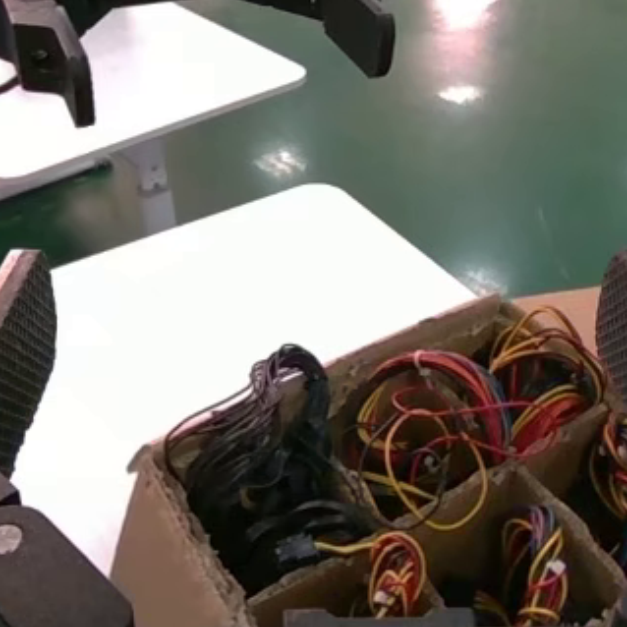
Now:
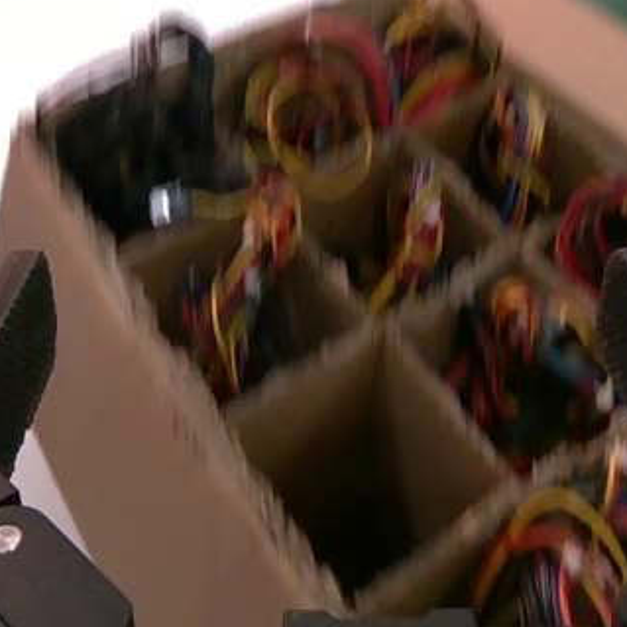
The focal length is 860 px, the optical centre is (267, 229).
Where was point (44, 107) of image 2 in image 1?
[172, 439]
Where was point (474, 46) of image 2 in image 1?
[579, 375]
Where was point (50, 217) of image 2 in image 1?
[178, 557]
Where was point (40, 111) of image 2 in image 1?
[168, 443]
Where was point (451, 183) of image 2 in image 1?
[569, 527]
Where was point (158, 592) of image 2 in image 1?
out of view
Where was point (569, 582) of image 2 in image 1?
out of view
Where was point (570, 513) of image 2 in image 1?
out of view
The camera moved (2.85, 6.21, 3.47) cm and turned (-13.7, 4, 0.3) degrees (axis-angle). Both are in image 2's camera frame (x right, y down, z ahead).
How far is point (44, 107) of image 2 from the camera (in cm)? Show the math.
In image 1: (172, 439)
Lens distortion: small
Without the rotation = (172, 439) rotated by (13.7, -4, -0.3) degrees = (115, 231)
Parallax in y = 231 - 107 = 124 px
Pixels from centre = 231 - 229 = 2 px
Depth = (focal length * move down - pixels from centre * move ahead) / parallax = (860 * 6.21 - 2 * 3.47) / 124 = (5340.6 - 6.94) / 124 = 5333.66 / 124 = 43.0 cm
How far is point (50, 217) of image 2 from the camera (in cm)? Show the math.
In image 1: (178, 557)
Lens distortion: small
Without the rotation = (178, 557) rotated by (13.7, -4, -0.3) degrees = (125, 340)
Parallax in y = 340 - 217 = 123 px
Pixels from centre = 340 - 229 = 111 px
Depth = (focal length * move down - pixels from centre * move ahead) / parallax = (860 * 6.21 - 111 * 3.47) / 123 = (5340.6 - 385.17) / 123 = 4955.43 / 123 = 40.3 cm
